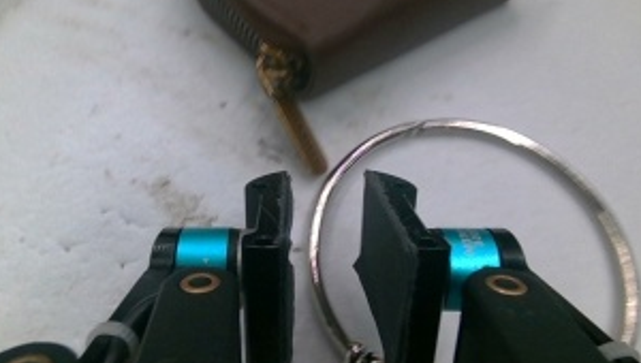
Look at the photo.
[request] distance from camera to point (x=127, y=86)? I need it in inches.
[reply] 5.4 inches
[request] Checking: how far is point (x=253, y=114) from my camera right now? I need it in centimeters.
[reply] 14.0 centimeters
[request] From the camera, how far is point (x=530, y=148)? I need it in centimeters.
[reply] 14.9 centimeters
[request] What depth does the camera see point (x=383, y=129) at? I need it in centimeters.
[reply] 14.5 centimeters
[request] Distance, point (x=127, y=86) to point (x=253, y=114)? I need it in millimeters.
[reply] 39 millimeters
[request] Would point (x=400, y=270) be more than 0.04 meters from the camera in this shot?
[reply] Yes
